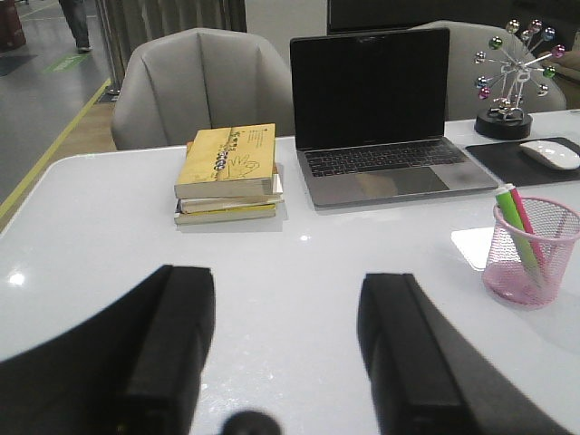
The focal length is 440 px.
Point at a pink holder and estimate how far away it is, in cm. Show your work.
Pixel: (528, 280)
Edge pixels: (522, 303), (540, 198)
Apparent size = √((540 − 522)² + (303 − 198)²) = 107 px
Physical size ≈ 12.1 cm
Distance from the camera = focal length × physical size / apparent size = 440 × 12.1 / 107 = 49.8 cm
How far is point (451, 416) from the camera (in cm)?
7.1
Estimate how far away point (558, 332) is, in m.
0.473
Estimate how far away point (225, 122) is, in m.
1.201
